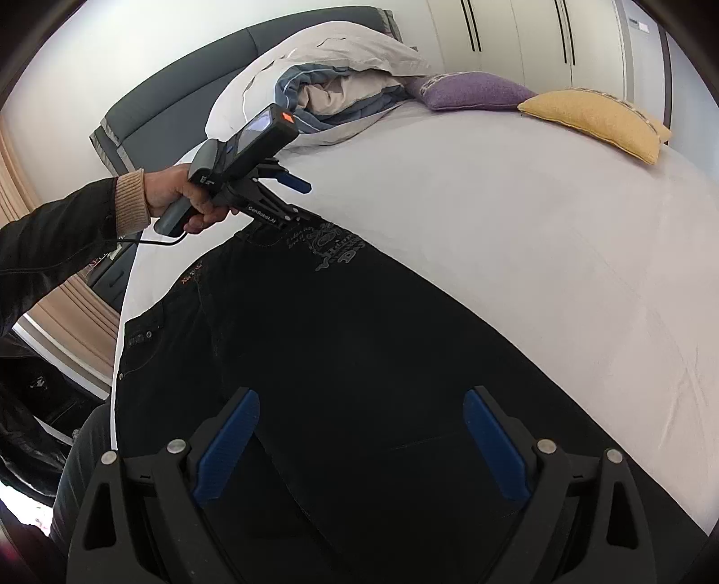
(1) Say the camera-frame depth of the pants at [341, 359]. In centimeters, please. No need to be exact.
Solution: 22 centimeters
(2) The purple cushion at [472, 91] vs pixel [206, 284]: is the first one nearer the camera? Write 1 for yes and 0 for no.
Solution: 0
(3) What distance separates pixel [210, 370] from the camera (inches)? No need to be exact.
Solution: 10 inches
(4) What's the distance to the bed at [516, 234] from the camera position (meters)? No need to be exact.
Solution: 0.27 meters
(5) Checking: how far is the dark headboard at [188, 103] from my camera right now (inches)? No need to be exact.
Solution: 35 inches
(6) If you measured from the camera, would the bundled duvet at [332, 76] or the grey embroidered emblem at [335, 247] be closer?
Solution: The grey embroidered emblem
